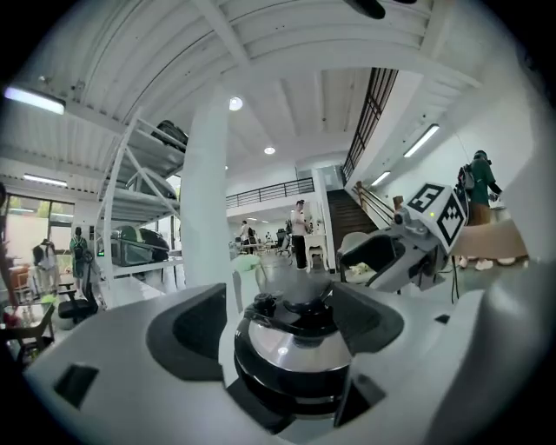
Is the spot at <354, 151> less than 600 centimeters out from the lens?
A: No
B: Yes
Answer: B
which one is more distant the spot at <234, 265> or the spot at <291, 156>
A: the spot at <234, 265>
B: the spot at <291, 156>
Answer: B
The spot at <355, 256> is less than 33 centimeters from camera, true?
A: No
B: Yes
Answer: B
